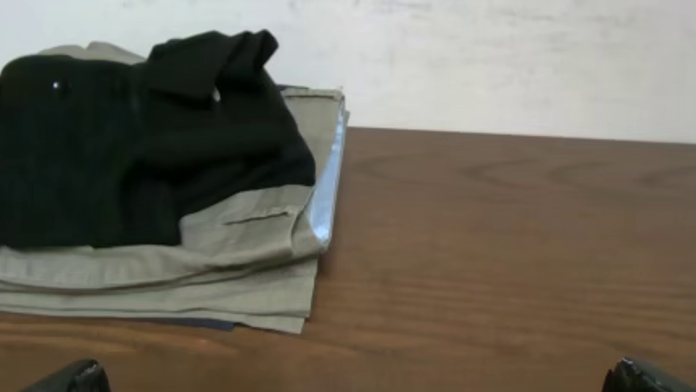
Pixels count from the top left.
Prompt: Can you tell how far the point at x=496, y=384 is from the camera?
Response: The depth of the point at x=496, y=384 is 12.1 inches.

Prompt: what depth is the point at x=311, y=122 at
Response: The picture puts the point at x=311, y=122 at a depth of 17.2 inches.

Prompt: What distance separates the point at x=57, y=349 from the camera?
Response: As far as I can tell, the point at x=57, y=349 is 12.1 inches from the camera.

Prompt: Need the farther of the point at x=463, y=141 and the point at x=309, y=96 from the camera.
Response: Between the point at x=309, y=96 and the point at x=463, y=141, the one that lies farther from the camera is the point at x=463, y=141.

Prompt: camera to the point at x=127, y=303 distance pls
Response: Along the camera's viewing axis, the point at x=127, y=303 is 12.7 inches out.

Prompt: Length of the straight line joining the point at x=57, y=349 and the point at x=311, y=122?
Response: The straight-line distance between the point at x=57, y=349 and the point at x=311, y=122 is 9.5 inches.

